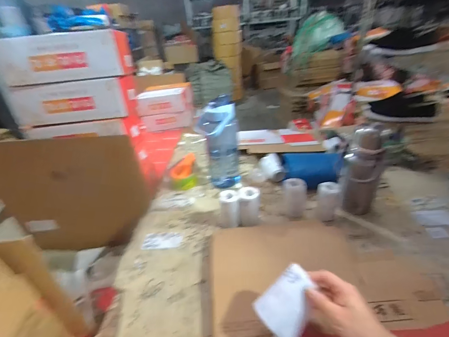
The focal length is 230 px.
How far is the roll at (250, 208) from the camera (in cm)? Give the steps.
Edge pixels: (249, 186), (249, 226)
Real size: about 10.4 cm
Size in the image = 226 - 186 = 40 px
Distance from the camera = focal length * real size / size in the image = 230 * 10.4 / 40 = 59.8 cm
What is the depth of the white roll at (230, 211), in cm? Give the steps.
Edge pixels: (228, 189), (230, 227)
Real size: about 10.3 cm
Size in the image = sqrt((230 - 228)^2 + (227 - 189)^2) = 38 px
Distance from the camera = focal length * real size / size in the image = 230 * 10.3 / 38 = 62.3 cm
